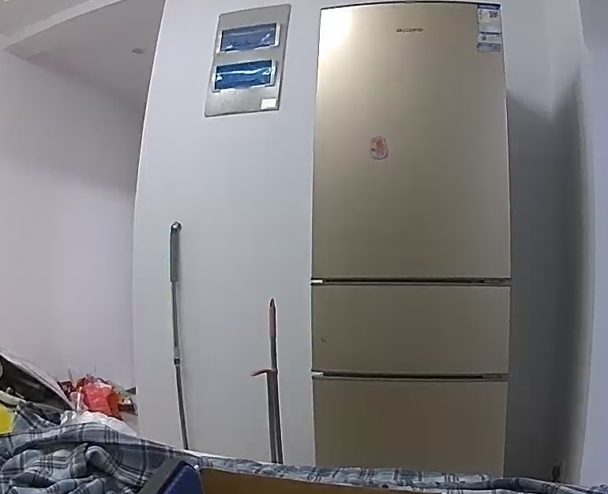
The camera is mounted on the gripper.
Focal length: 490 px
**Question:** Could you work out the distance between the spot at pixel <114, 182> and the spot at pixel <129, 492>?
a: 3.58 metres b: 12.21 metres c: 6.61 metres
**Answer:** a

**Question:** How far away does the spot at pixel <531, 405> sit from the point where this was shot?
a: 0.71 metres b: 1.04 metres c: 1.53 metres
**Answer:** c

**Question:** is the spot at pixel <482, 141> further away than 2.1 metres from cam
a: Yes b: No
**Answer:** b

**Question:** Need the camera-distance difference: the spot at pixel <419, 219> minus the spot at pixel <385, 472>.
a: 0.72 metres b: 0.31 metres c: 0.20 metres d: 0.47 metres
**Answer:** a

